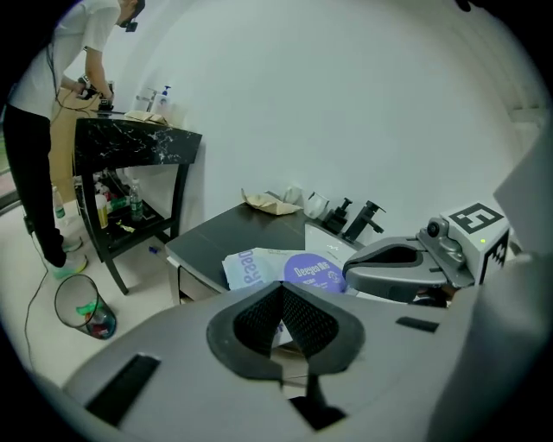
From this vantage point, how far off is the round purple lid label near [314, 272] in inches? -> 6.2 inches.
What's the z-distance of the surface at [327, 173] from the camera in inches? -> 18.5 inches.
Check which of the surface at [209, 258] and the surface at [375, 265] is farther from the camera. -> The surface at [209, 258].
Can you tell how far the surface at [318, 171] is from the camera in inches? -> 18.7 inches.
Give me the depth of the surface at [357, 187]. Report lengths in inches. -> 18.2 inches.
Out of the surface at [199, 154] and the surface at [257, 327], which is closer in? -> The surface at [257, 327].
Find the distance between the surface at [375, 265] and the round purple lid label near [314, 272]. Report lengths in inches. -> 2.9 inches.
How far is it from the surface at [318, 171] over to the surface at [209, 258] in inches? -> 18.6 inches.
